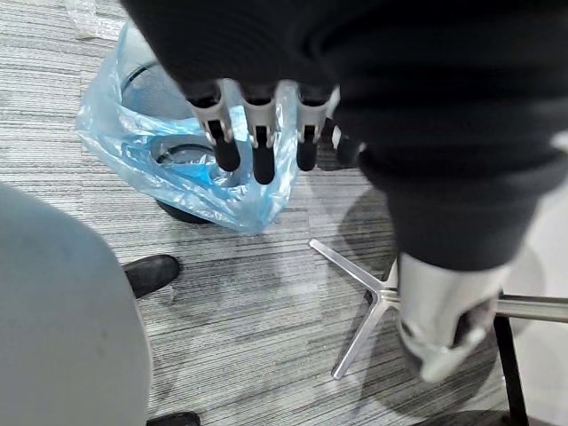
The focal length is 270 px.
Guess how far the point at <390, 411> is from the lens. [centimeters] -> 68.7 centimeters
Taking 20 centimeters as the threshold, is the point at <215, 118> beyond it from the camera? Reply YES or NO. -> NO
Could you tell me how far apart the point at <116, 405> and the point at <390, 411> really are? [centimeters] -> 74.5 centimeters
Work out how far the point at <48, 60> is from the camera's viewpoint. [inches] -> 20.7 inches
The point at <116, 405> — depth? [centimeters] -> 15.4 centimeters
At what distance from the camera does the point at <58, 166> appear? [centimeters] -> 50.0 centimeters
